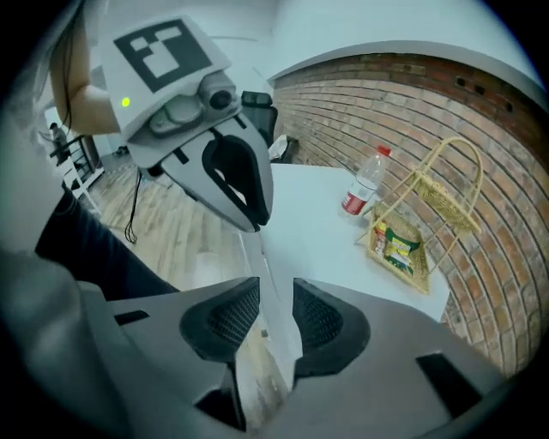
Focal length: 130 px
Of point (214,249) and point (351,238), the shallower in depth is point (351,238).
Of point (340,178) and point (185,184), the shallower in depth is point (185,184).
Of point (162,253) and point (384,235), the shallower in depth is point (384,235).
